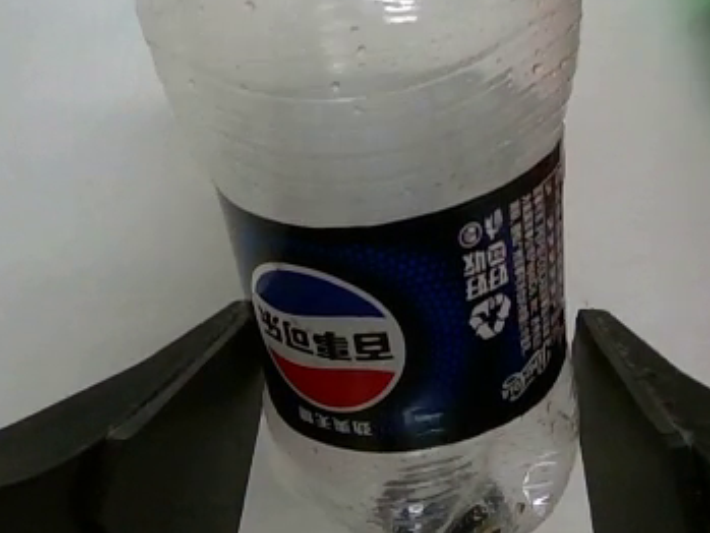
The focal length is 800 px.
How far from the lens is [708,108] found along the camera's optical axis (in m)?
0.278

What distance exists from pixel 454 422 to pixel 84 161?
171 mm

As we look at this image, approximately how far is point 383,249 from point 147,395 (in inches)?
1.45

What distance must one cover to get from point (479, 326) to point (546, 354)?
0.013 meters

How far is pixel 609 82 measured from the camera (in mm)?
271

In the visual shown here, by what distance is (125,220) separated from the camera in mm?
263

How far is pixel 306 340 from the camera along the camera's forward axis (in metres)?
0.127

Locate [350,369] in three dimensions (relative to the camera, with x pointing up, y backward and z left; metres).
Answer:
(-0.016, -0.126, 0.000)

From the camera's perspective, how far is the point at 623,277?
0.290 meters

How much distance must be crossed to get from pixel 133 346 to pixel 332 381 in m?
0.160

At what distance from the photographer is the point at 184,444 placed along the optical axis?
3.39 inches

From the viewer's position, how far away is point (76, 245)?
26.2 centimetres

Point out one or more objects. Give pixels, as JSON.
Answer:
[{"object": "blue-label bottle", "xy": [365, 106]}]

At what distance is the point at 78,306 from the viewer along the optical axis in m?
0.267

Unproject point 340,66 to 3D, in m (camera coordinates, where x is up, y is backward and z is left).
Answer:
(0.026, -0.103, 0.002)

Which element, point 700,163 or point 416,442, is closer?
point 416,442

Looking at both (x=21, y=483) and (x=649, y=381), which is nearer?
(x=21, y=483)

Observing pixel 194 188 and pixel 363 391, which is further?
pixel 194 188
